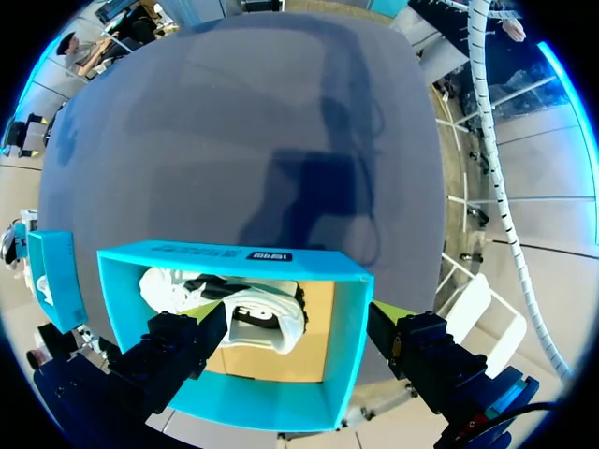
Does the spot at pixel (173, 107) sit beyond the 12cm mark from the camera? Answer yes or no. Yes
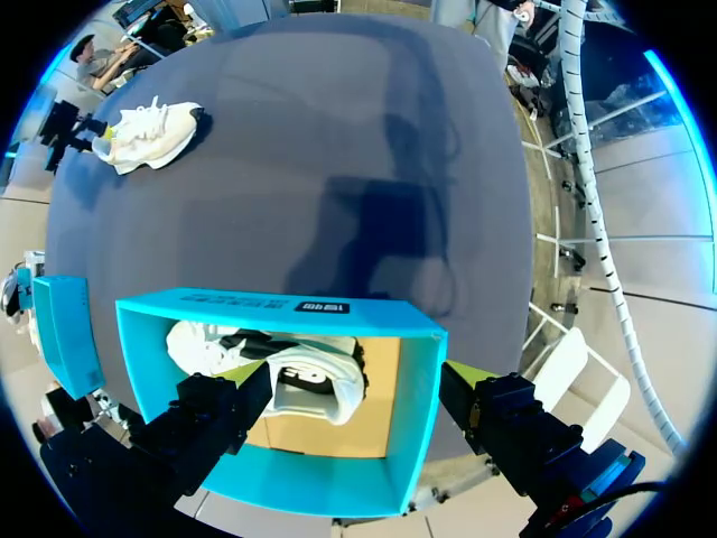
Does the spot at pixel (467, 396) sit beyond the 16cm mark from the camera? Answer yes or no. No
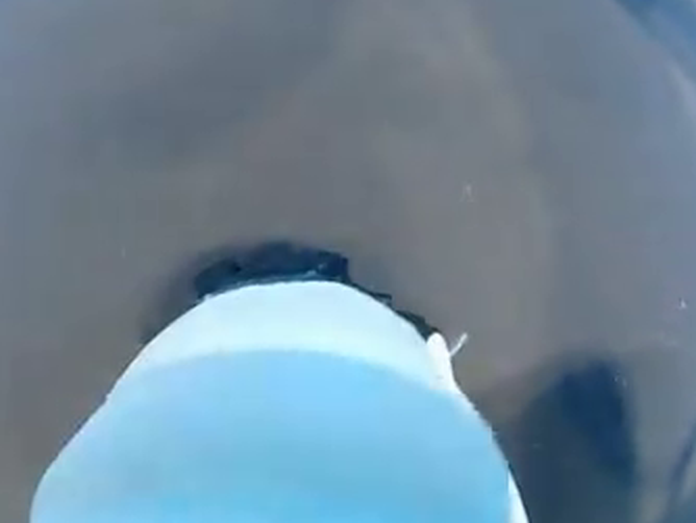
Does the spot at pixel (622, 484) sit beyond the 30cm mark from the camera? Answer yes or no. No
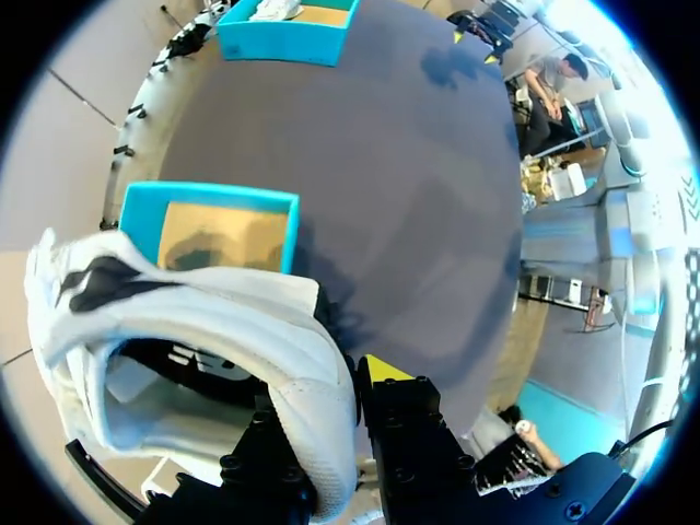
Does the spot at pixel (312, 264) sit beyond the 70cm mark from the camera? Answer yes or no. No
